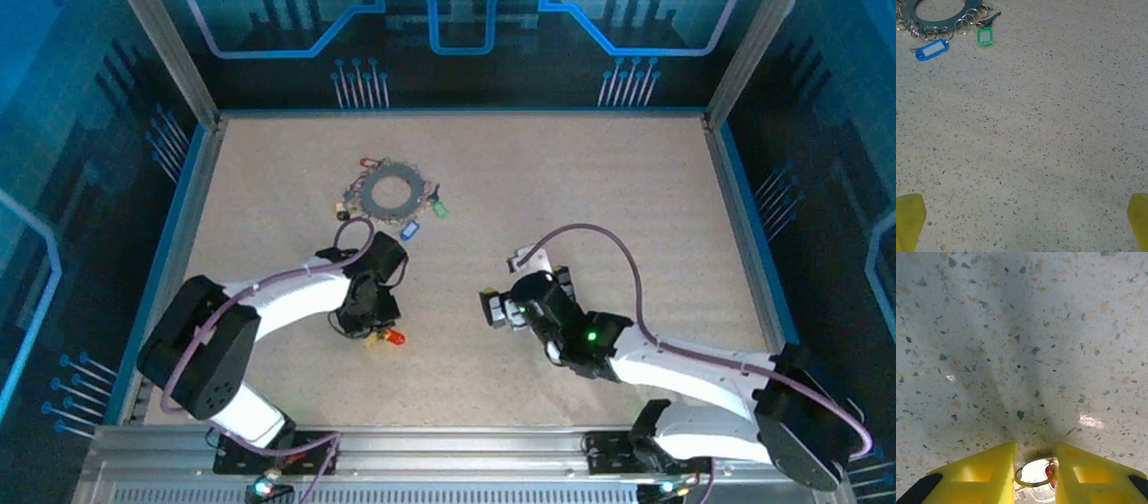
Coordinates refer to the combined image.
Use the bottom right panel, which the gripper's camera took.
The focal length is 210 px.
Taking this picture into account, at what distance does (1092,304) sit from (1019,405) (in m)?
0.048

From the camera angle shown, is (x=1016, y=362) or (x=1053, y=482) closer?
(x=1016, y=362)

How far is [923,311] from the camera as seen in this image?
0.234ft

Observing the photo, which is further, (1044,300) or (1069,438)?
(1069,438)

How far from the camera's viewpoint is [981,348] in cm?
7.7

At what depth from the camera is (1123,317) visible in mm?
74

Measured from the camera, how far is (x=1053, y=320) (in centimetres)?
7.4

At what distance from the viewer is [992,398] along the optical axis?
8.5 cm

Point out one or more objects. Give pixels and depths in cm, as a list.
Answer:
- red key (1049, 471): 9.9 cm

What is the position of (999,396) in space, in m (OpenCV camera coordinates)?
(-0.009, 0.008, 0.085)

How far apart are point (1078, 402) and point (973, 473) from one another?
0.050 metres

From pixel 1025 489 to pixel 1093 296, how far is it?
96mm

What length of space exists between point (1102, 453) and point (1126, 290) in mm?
74

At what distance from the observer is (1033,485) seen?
0.317 ft

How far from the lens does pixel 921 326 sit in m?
0.073

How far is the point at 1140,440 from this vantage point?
96mm

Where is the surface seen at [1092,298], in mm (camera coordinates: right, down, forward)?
(25, -28, 71)

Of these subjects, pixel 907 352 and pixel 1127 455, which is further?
pixel 1127 455
